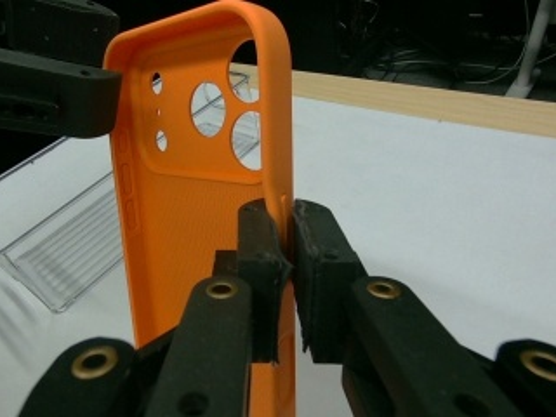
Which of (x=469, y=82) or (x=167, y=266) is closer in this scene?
(x=167, y=266)

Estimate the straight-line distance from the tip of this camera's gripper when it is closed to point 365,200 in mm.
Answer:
210

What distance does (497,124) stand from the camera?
0.39 m

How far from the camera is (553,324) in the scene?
218mm

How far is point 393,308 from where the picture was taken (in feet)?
0.21

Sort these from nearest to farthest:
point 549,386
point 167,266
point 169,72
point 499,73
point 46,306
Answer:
point 549,386
point 169,72
point 167,266
point 46,306
point 499,73

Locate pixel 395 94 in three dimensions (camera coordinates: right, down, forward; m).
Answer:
(0.138, -0.135, 0.459)

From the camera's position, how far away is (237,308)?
6.0cm

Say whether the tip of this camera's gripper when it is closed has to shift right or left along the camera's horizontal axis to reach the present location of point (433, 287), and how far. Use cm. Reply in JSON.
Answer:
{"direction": "right", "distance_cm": 9.7}

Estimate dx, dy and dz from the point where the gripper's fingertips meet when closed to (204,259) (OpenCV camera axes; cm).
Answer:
(-2.4, 1.0, 0.7)

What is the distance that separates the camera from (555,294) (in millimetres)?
230

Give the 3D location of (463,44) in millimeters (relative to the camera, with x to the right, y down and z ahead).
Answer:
(740, -661, 1568)

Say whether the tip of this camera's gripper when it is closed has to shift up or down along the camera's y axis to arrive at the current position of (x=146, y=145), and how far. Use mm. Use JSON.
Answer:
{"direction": "up", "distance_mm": 27}

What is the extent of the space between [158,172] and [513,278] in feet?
0.74

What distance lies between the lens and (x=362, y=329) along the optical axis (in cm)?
6.4

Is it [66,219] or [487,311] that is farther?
[66,219]

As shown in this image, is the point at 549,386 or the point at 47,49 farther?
the point at 47,49

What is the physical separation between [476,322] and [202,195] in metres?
0.19

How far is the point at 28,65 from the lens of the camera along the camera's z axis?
3.44 inches

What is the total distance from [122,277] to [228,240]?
21.6cm

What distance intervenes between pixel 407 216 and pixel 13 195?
1.330ft

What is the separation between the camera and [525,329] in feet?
0.71

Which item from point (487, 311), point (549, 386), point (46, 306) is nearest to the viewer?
point (549, 386)

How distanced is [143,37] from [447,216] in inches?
9.84

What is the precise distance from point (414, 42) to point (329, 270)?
196.7 cm

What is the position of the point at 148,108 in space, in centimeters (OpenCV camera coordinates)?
(-4.1, -3.1, 11.6)

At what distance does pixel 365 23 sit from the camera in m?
1.81
